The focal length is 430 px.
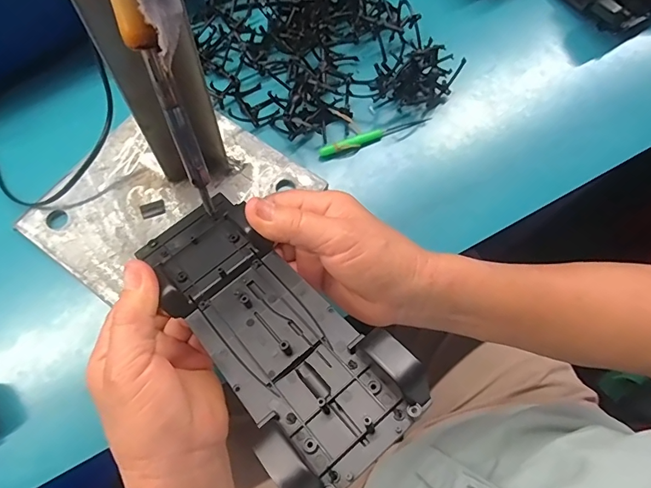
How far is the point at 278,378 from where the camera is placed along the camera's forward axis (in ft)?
0.715

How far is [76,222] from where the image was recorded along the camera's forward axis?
1.192 ft

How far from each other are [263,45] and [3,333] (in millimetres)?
351

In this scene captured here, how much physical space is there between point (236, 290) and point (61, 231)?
203mm

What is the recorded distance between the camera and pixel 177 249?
0.911 feet

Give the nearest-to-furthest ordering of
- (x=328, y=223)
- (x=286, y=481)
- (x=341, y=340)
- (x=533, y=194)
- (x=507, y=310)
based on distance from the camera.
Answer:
(x=286, y=481)
(x=341, y=340)
(x=328, y=223)
(x=507, y=310)
(x=533, y=194)

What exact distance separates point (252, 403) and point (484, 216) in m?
0.281

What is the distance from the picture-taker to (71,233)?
359 mm

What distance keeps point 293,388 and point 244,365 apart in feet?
0.101

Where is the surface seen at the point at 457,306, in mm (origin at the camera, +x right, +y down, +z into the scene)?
(86, 41, 285)

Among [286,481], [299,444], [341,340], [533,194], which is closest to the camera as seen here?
[286,481]

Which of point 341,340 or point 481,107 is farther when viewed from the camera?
point 481,107

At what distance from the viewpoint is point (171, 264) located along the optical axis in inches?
10.65

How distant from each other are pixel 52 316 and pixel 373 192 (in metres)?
0.289

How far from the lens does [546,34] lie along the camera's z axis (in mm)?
490

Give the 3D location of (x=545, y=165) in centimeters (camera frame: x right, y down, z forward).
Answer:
(21.2, -7.5, 43.0)

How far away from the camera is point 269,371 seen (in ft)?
0.726

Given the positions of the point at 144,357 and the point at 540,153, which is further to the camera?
the point at 540,153

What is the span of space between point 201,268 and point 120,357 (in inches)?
2.75

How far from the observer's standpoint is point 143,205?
0.374m

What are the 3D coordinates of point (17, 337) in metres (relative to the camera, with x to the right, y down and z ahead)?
(-0.241, 0.073, 0.328)

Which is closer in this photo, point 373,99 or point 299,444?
point 299,444

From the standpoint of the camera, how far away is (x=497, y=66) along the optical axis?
1.532 feet
